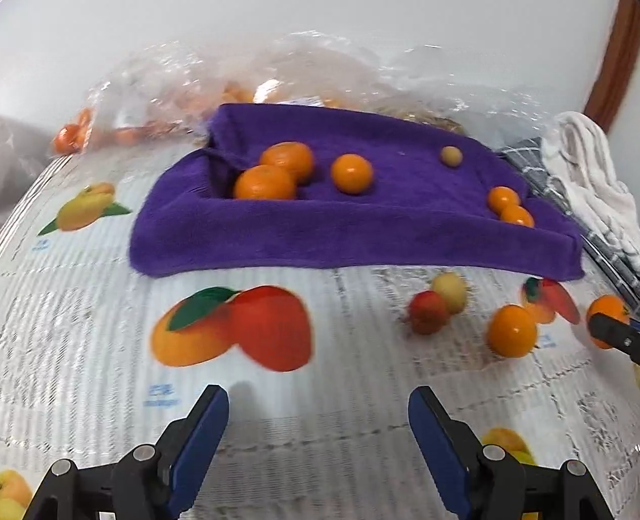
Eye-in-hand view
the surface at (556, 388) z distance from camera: 14.8 cm.
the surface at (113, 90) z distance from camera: 25.9 cm.
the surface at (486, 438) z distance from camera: 12.1 cm.
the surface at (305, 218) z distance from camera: 17.2 cm.
